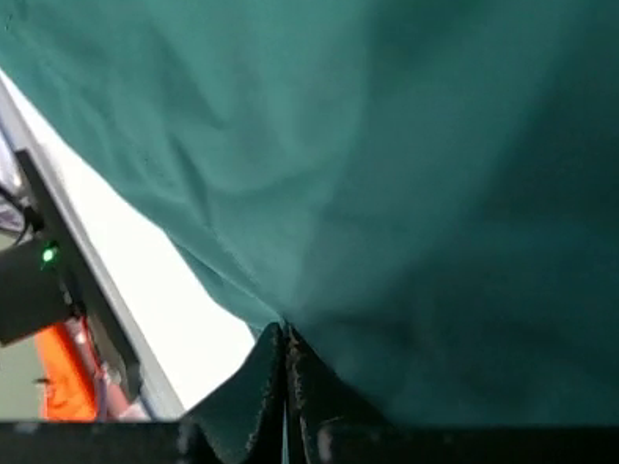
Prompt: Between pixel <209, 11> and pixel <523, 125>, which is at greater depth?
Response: Pixel <209, 11>

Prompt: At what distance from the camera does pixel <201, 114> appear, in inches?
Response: Around 6.3 inches

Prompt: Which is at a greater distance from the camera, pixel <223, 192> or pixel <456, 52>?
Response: Pixel <223, 192>

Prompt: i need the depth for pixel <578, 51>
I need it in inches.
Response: Around 3.1 inches

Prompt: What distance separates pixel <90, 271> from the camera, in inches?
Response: Around 15.6 inches

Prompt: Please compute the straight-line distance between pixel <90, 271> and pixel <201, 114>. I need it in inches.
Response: Around 10.6 inches

